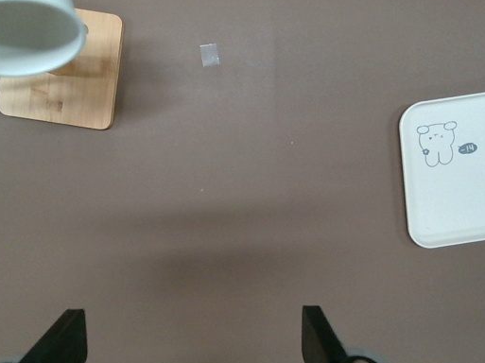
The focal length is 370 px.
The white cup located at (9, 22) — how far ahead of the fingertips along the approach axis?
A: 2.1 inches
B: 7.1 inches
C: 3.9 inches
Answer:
C
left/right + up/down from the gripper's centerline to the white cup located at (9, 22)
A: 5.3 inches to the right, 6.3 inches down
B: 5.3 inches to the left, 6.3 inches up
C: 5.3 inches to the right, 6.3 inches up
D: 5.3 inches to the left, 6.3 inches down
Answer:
B
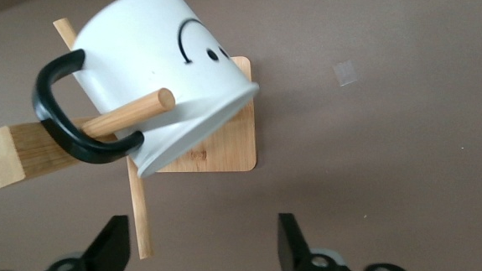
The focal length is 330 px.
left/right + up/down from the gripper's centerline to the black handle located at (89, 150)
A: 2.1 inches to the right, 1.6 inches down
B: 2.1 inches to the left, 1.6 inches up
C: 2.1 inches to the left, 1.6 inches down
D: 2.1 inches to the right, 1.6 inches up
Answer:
B
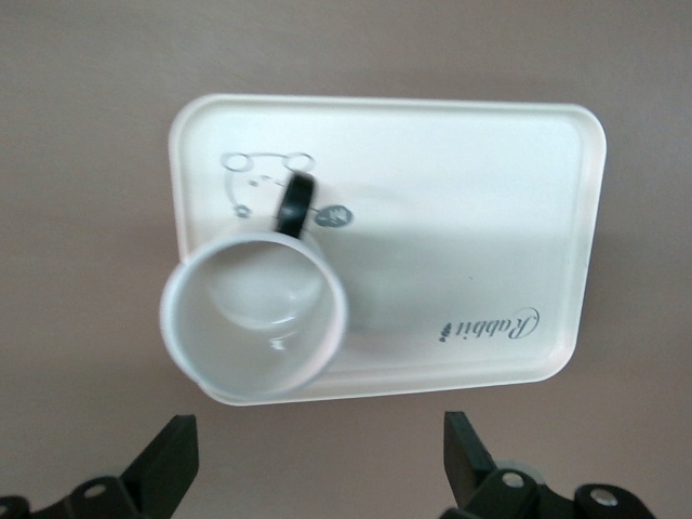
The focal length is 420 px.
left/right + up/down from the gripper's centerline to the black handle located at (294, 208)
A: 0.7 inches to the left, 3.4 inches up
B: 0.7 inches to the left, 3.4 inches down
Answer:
A
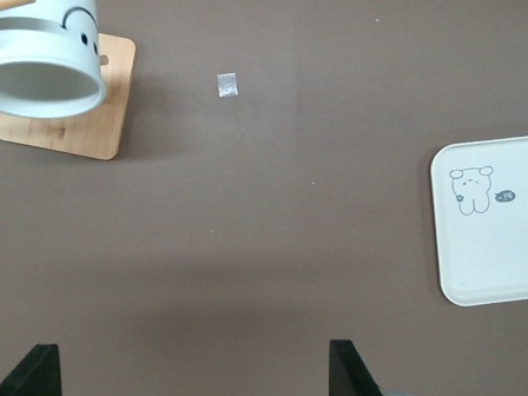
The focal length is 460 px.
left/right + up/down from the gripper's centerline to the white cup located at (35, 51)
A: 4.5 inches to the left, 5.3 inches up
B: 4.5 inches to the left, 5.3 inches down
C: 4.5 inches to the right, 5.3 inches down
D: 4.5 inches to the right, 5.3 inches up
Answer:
A
